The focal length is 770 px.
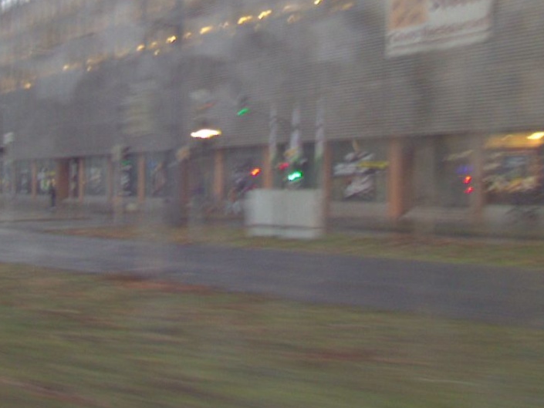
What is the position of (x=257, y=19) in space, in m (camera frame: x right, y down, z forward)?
(-1.06, -12.53, 53.59)

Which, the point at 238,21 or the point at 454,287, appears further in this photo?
the point at 238,21

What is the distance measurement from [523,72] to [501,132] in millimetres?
3019

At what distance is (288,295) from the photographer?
1176 cm

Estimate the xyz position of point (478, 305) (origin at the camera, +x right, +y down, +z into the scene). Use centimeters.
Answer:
(273, 132, 1101)

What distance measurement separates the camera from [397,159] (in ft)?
150

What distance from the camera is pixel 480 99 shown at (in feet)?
137

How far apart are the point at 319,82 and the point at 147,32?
20.1 meters

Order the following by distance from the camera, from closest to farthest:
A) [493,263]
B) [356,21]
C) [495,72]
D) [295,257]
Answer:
[493,263], [295,257], [495,72], [356,21]

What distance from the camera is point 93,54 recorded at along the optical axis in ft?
230

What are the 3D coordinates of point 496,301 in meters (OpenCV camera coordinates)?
(3.10, 1.31, 11.53)

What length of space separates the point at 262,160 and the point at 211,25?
11.3 m

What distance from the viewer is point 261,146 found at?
53.3 metres

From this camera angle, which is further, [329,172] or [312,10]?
[312,10]

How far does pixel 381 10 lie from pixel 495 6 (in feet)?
24.1

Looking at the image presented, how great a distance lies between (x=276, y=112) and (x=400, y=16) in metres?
11.3

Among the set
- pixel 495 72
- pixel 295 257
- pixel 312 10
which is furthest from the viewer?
pixel 312 10

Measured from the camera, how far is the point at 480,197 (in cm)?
4191

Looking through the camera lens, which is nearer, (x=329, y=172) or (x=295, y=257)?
(x=295, y=257)

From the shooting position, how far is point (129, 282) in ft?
37.8

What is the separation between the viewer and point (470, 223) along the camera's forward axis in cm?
4249

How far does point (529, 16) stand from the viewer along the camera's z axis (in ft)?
131

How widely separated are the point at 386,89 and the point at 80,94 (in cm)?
3591
